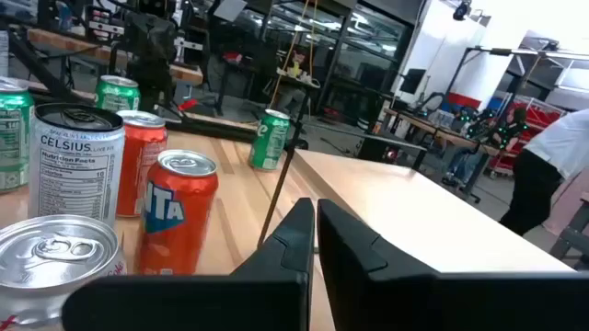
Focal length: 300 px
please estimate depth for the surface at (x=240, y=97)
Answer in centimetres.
It's 427.3 cm away.
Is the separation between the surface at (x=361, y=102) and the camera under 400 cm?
nope
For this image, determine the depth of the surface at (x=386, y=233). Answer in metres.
Depth: 0.220 m.
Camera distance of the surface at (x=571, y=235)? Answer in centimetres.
The depth is 218.0 cm.
